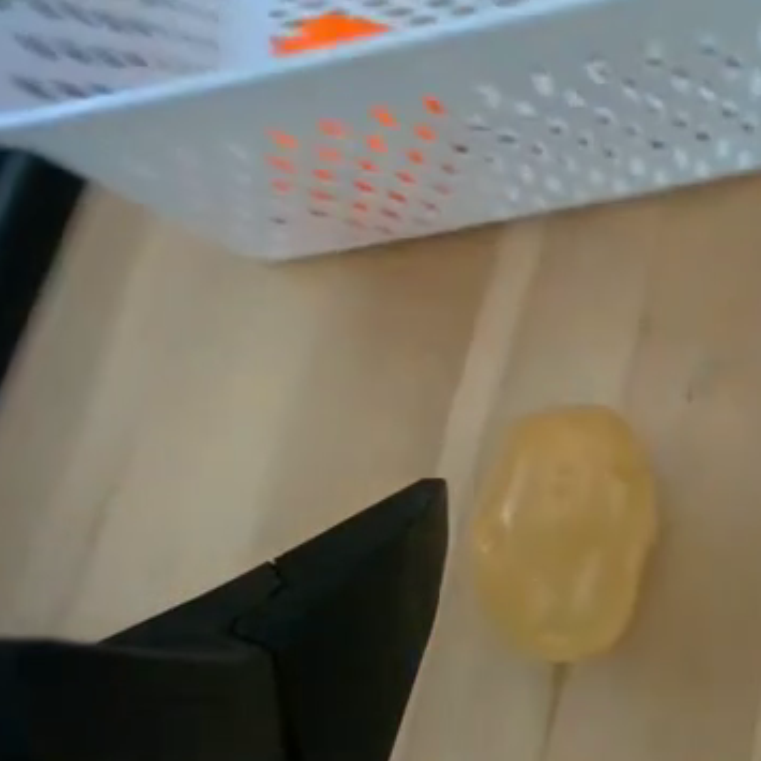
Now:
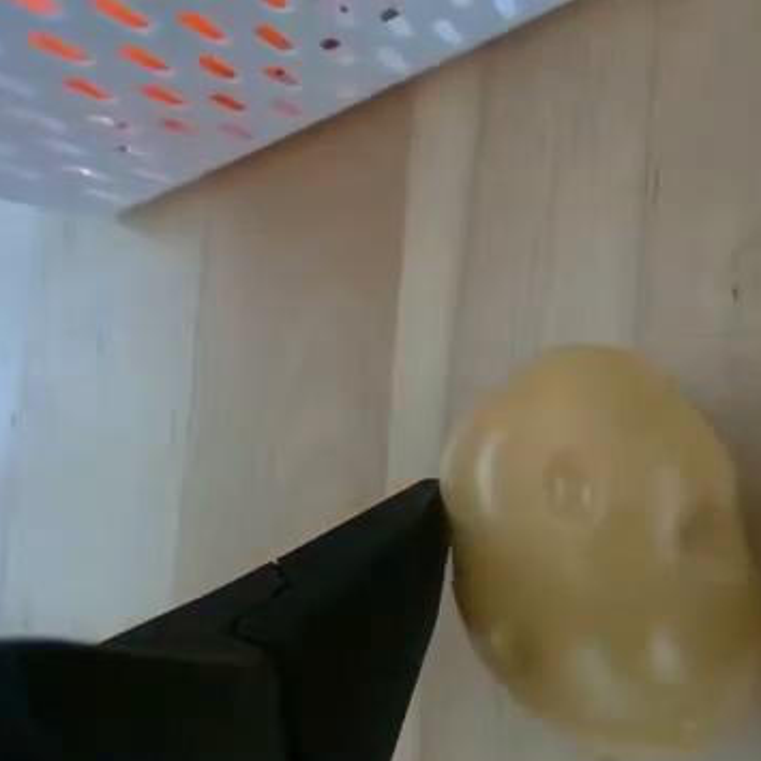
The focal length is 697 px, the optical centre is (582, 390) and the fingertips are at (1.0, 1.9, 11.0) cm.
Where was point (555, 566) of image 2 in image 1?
[543, 530]
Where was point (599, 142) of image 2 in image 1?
[616, 288]
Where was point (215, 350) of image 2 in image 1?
[324, 370]
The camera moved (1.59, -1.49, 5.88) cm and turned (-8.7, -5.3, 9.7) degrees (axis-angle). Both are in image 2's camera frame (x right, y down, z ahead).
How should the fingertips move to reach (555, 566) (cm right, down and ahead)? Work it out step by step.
In image 1: (543, 530)
Lens distortion: small
With the camera's turn undone = (543, 530) rotated by (8.7, 5.3, -9.7) degrees = (622, 422)
Disparity in y = 422 - 566 = -144 px
Pixels from centre = 422 - 390 = 32 px
Depth = (focal length * move down - pixels from centre * move ahead) / disparity = (697 * (-1.49) - 32 * 5.88) / (-144) = (-1038.53 - 188.16) / (-144) = -1226.69 / (-144) = 8.5 cm
Right of the camera = (x - centre x) * depth / focal length = (555 - 582) * 8.5 / 697 = -0.3 cm
Down from the camera = (y - centre y) * depth / focal length = (566 - 390) * 8.5 / 697 = 2.1 cm
From the fingertips = (right, down, depth) - fingertips = (-0.3, 2.1, 8.5) - (1.0, 1.9, 11.0) = (-1.3, 0.2, -2.5) cm
Between the fingers? yes
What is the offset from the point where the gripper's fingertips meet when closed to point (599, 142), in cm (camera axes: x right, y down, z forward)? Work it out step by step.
In image 1: (616, 288)
Lens distortion: small
With the camera's turn undone = (616, 288) rotated by (8.7, 5.3, -9.7) degrees = (656, 166)
Disparity in x = 656 - 599 = 57 px
Pixels from centre = 656 - 582 = 74 px
Depth = (focal length * move right - pixels from centre * move ahead) / disparity = (697 * 1.59 - 74 * 5.88) / 57 = (1108.23 - 435.12) / 57 = 673.11 / 57 = 11.8 cm
Right of the camera = (x - centre x) * depth / focal length = (599 - 582) * 11.8 / 697 = 0.3 cm
Down from the camera = (y - centre y) * depth / focal length = (142 - 390) * 11.8 / 697 = -4.2 cm
From the fingertips = (right, down, depth) - fingertips = (0.3, -4.2, 11.8) - (1.0, 1.9, 11.0) = (-0.7, -6.1, 0.8) cm
Between the fingers? no
